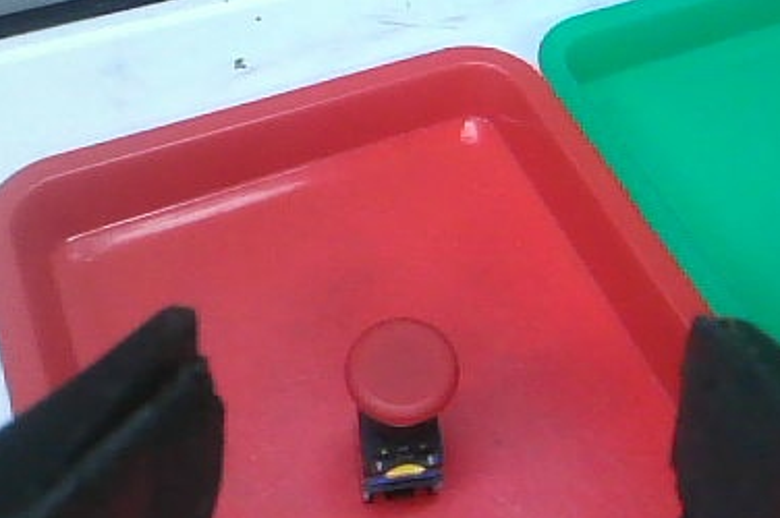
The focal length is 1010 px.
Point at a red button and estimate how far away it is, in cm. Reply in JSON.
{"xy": [403, 371], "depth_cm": 33.9}
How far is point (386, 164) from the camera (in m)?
0.49
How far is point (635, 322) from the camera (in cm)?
43.5
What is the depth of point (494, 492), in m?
0.39
